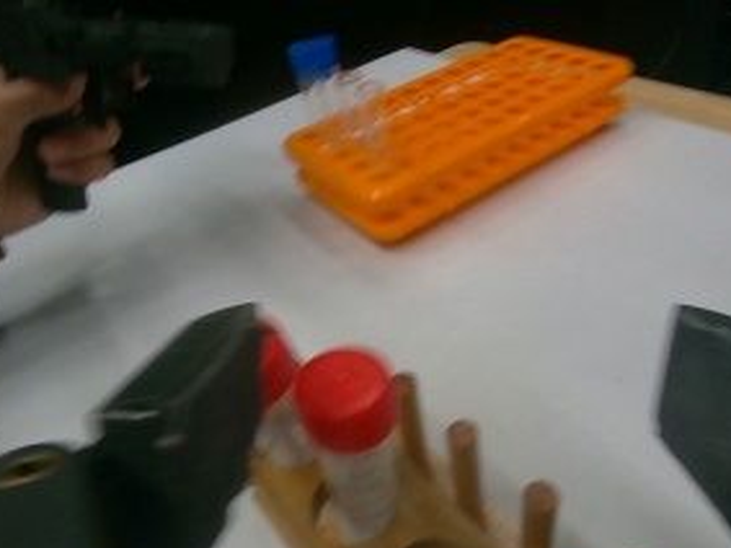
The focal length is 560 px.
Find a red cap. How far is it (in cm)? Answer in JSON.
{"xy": [342, 381], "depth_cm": 11.2}
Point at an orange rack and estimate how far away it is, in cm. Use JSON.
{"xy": [486, 115], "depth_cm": 38.4}
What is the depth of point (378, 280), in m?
0.34
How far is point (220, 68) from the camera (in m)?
0.30
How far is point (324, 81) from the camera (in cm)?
33.8
